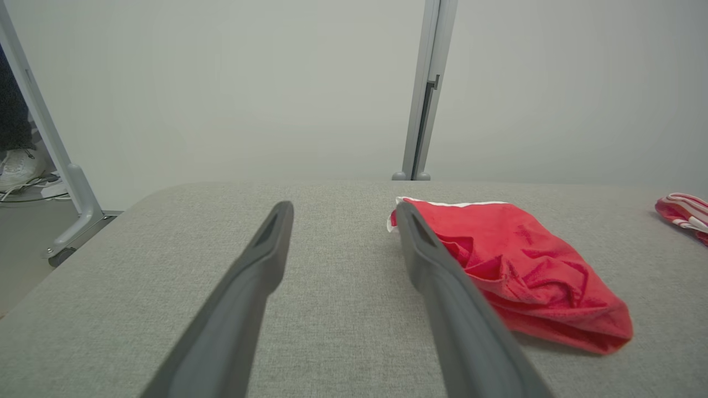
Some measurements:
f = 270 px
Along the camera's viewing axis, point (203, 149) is 74.7 cm out.
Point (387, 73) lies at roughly 64.4 cm from the camera.
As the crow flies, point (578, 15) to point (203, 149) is 96.8 cm.
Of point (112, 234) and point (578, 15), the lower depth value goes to point (112, 234).
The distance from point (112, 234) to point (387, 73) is 60.0 cm.
